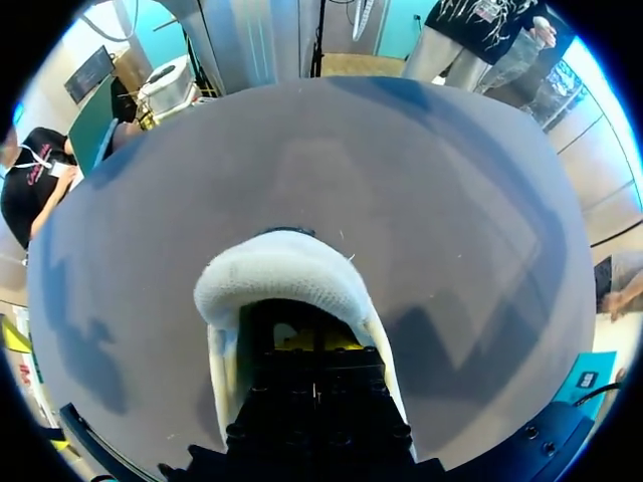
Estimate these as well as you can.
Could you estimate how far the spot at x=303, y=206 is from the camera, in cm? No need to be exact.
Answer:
about 18 centimetres
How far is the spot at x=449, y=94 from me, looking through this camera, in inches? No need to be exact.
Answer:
about 10 inches
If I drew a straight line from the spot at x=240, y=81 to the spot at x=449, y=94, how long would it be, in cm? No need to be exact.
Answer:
about 51 centimetres
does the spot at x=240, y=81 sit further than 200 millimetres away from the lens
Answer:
yes
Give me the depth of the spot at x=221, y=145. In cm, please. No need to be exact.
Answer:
about 20 centimetres
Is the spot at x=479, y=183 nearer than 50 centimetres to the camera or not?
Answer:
yes
